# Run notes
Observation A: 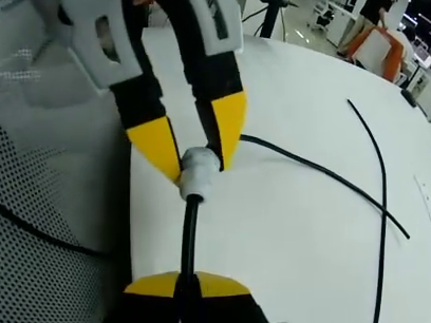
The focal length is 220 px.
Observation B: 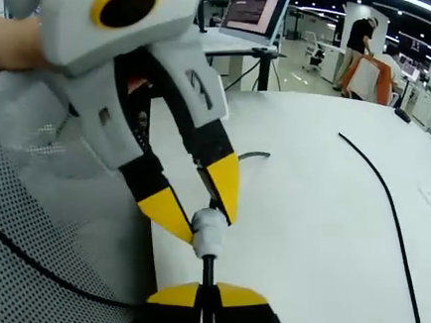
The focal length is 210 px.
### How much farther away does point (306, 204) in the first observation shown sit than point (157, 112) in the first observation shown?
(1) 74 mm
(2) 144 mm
(2) 144 mm

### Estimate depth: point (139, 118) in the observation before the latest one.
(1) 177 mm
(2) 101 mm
(2) 101 mm

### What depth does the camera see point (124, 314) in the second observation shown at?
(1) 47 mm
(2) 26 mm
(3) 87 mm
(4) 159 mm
(4) 159 mm

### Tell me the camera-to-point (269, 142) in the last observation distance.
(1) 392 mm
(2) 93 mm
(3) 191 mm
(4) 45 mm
(1) 392 mm

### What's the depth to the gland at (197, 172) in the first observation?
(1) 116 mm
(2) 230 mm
(1) 116 mm

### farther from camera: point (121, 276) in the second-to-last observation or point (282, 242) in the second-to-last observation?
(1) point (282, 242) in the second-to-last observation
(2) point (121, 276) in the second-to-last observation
(1) point (282, 242) in the second-to-last observation

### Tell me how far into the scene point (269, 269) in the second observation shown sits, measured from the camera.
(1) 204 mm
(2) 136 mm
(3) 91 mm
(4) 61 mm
(1) 204 mm

